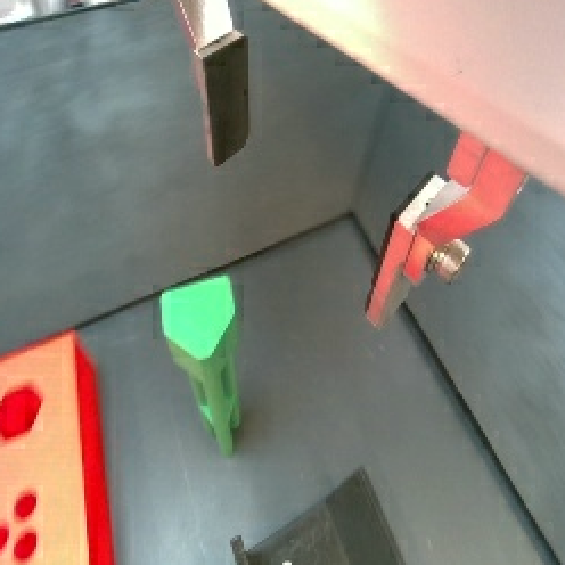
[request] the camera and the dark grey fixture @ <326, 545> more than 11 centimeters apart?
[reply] yes
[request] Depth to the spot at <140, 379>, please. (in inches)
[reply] ~13.3 inches
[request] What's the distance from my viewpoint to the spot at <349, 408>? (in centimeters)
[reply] ~33.3 centimeters
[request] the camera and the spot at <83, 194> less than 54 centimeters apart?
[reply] yes
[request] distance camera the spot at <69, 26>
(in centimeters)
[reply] ~31.6 centimeters
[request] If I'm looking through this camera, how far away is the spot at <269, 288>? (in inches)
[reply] ~15.4 inches
